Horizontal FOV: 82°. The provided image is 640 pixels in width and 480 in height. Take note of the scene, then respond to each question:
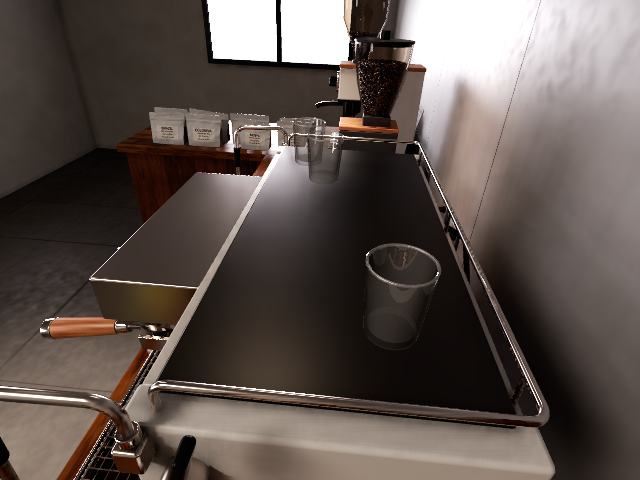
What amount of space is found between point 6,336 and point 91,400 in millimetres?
2384

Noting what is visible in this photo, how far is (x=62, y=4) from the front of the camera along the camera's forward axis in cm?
386.8

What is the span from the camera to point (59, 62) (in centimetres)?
396.5

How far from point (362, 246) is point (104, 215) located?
3.320 metres

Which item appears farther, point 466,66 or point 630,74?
point 466,66

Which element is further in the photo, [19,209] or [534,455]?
[19,209]

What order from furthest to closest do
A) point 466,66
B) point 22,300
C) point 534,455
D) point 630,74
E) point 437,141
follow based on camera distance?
point 22,300 > point 437,141 > point 466,66 > point 630,74 > point 534,455

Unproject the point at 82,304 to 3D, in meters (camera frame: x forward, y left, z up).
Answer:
(2.262, 1.451, -0.394)

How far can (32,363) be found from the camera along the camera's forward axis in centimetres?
188.4

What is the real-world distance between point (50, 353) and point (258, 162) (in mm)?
1490

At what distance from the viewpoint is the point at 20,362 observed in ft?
6.188

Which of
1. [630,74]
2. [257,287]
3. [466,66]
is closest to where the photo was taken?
[257,287]

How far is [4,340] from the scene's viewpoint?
200.3cm

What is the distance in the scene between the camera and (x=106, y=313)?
0.493 metres

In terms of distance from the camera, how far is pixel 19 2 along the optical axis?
3.443 m

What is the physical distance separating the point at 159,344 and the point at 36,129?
4.335 metres

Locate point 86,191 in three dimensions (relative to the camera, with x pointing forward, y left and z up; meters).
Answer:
(3.600, 2.271, 0.472)

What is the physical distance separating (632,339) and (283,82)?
414.0cm

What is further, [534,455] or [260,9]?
[260,9]

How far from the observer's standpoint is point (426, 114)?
1.842 metres

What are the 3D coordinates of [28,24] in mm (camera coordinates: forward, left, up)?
(3555, 2800, 2070)

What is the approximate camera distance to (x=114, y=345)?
2.002 meters

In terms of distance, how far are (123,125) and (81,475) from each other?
15.572 feet
